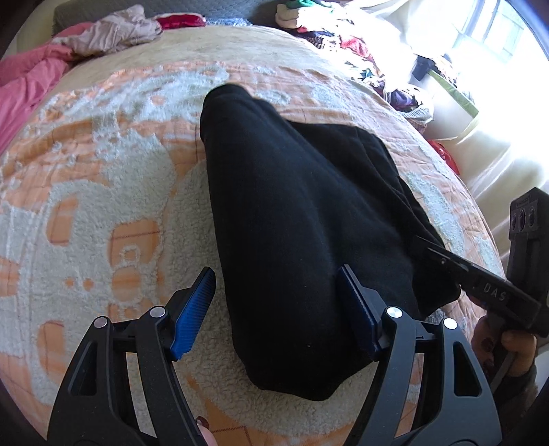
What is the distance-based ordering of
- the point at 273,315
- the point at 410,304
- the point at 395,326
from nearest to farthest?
the point at 395,326
the point at 273,315
the point at 410,304

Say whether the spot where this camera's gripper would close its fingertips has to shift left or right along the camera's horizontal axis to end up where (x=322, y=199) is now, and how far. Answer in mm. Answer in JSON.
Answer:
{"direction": "right", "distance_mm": 32}

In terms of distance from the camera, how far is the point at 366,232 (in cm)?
13.0

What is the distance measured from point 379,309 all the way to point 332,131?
180 millimetres

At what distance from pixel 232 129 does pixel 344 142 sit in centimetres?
11.0

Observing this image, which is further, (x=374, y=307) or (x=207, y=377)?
(x=207, y=377)

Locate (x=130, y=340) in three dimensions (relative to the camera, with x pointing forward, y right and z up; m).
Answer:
(0.055, -0.053, -0.045)

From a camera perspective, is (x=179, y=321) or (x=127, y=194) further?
(x=127, y=194)

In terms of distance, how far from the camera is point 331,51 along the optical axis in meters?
1.086

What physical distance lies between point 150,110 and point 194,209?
19.2 centimetres

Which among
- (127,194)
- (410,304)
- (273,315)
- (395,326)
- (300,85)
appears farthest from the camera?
(300,85)

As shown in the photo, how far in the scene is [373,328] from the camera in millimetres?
65

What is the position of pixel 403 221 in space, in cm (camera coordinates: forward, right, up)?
(14.9, 10.5, -0.2)

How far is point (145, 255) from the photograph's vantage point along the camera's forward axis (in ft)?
0.449

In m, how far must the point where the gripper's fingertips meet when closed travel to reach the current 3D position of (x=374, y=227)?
0.077

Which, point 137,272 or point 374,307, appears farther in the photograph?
point 137,272

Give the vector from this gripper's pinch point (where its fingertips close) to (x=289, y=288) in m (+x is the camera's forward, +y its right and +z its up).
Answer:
(-0.042, 0.007, 0.004)

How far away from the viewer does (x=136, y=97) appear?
9.72 inches

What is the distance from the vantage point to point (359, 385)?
0.112 meters

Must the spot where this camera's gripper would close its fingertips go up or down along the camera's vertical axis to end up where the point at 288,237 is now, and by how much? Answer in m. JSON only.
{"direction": "up", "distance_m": 0.026}

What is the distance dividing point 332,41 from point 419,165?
1.343 m

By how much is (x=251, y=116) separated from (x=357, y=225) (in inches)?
4.67

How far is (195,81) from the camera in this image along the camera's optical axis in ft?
1.011

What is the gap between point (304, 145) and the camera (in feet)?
0.568

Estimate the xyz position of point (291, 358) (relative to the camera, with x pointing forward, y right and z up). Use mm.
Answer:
(77, 8, -60)

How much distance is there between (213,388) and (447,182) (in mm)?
468

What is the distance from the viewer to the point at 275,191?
11.5 cm
